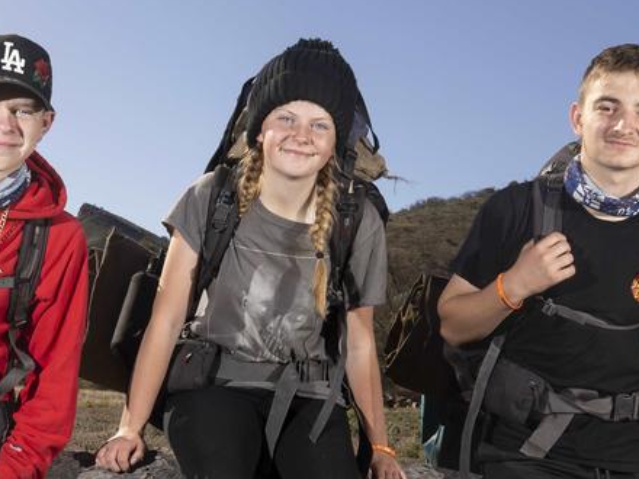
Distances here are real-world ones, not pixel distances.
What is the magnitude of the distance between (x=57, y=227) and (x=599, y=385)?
8.98 feet

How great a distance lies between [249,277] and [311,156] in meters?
0.70

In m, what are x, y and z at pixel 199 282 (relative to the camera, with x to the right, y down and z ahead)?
(-0.60, 0.21, 4.07)

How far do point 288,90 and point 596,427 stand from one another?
230 cm

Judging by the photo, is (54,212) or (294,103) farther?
(294,103)

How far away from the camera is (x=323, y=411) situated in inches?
150

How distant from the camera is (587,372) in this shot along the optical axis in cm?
411

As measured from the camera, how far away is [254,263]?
4.13m

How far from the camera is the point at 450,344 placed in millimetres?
4321

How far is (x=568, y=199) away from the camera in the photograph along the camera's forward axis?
4.30 metres

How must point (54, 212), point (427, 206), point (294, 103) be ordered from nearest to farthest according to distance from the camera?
point (54, 212) < point (294, 103) < point (427, 206)

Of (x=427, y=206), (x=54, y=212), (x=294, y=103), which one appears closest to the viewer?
(x=54, y=212)

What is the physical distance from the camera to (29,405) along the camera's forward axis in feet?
11.8

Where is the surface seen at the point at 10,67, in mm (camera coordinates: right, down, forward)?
(-1370, -763, 3641)

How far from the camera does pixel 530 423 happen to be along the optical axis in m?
4.12

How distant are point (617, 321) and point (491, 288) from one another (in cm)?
71

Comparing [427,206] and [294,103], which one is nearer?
[294,103]

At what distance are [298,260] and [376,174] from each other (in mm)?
878

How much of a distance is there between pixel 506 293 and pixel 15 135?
236 centimetres

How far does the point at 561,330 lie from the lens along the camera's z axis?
412 cm

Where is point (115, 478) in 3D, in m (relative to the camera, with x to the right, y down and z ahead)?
(-1.10, 1.29, 4.34)

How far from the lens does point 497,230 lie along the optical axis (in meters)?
4.24

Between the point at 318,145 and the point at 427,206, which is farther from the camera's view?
the point at 427,206
